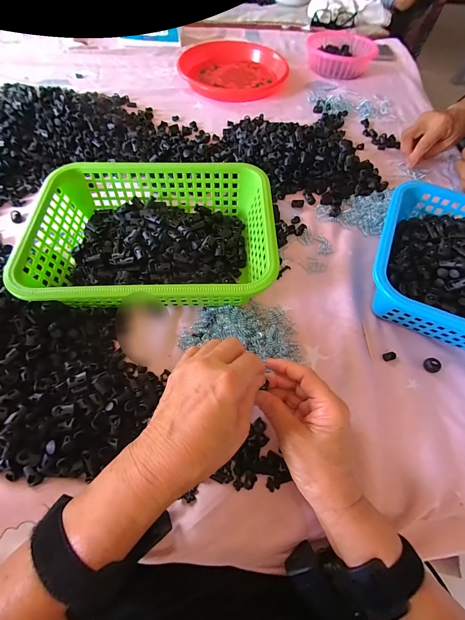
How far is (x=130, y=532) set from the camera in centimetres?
17.9

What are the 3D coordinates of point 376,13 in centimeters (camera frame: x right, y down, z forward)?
(44.9, -92.5, 87.5)

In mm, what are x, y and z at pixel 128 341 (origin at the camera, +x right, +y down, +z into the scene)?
(-131, 39, 352)

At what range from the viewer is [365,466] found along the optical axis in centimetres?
29.8

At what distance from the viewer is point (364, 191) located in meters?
0.481

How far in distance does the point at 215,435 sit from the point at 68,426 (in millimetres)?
160

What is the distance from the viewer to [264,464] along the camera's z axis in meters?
0.281

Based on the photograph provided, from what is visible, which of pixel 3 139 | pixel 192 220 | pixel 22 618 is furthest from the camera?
pixel 3 139

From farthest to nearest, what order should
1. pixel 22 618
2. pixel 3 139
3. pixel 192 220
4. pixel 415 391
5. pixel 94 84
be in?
1. pixel 94 84
2. pixel 3 139
3. pixel 192 220
4. pixel 415 391
5. pixel 22 618

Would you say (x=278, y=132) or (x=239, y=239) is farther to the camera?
(x=278, y=132)

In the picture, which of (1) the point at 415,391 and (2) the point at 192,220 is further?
(2) the point at 192,220

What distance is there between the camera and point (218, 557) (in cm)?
24.7

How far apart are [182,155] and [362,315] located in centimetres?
39.7

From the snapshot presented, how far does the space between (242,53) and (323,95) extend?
0.259m

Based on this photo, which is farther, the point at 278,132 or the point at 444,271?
the point at 278,132

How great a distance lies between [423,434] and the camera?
310mm

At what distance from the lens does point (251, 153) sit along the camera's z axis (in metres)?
0.483

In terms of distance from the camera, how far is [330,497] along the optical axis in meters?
0.231

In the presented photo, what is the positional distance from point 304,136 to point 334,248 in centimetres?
21.4

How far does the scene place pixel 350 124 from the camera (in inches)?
23.49

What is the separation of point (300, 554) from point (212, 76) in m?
0.888

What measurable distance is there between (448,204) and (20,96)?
73.1 cm

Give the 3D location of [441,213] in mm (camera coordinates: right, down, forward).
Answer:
(301, -139, 404)
